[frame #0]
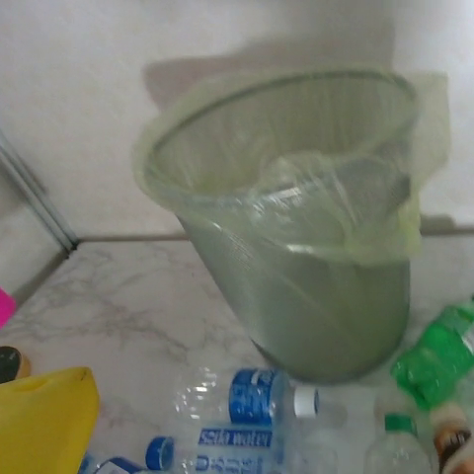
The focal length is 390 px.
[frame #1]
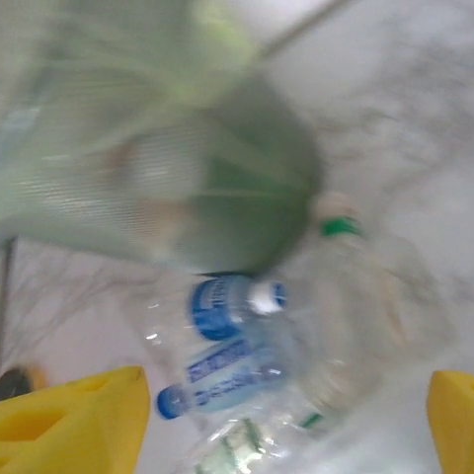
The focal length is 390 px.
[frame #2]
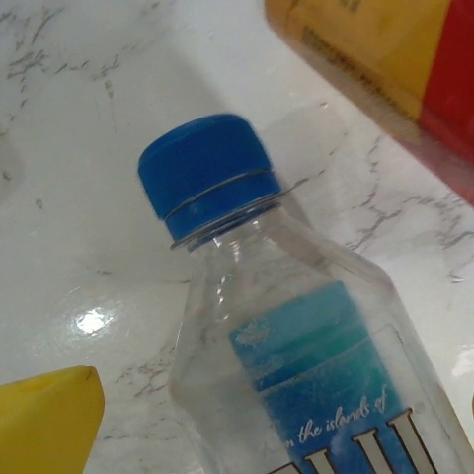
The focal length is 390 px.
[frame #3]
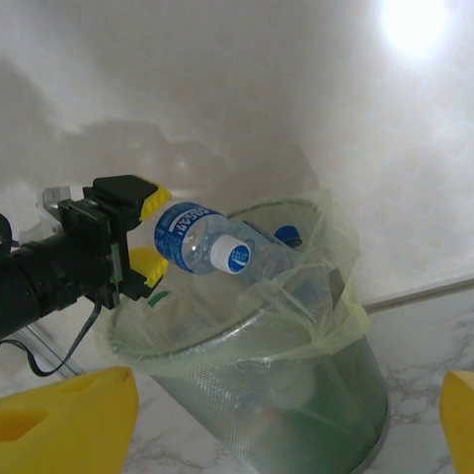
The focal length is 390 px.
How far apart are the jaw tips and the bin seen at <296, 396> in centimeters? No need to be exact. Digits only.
30
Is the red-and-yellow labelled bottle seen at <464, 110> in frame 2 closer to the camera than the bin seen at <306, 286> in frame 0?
Yep
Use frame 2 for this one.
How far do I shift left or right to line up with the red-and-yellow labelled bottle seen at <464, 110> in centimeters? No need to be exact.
3 right
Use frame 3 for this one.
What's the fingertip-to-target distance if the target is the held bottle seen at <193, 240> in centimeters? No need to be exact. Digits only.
28
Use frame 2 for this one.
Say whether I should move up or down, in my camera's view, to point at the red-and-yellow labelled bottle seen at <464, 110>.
up
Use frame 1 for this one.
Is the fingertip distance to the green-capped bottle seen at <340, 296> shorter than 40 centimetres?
Yep
